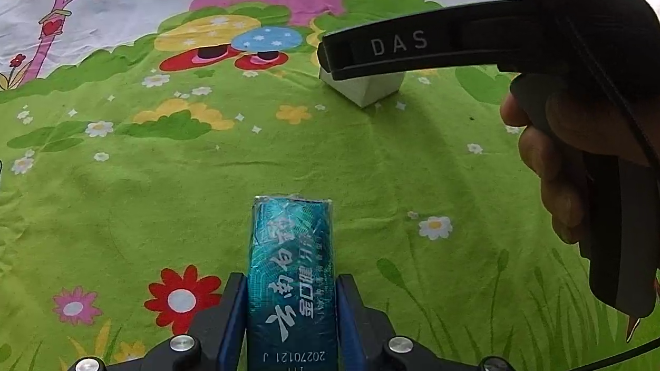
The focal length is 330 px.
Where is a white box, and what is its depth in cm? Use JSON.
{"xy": [364, 91], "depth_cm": 18.6}
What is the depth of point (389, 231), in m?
0.155
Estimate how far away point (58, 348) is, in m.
0.111
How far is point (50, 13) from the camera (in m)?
0.237
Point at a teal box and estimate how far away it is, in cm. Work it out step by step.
Location: (292, 296)
Endpoints: (254, 291), (334, 290)
Span in pixels = √((334 - 254)² + (291 - 290)²) = 80 px
Physical span ≈ 2.8 cm
Depth = focal length × physical span / span in pixels = 330 × 2.8 / 80 = 11.5 cm
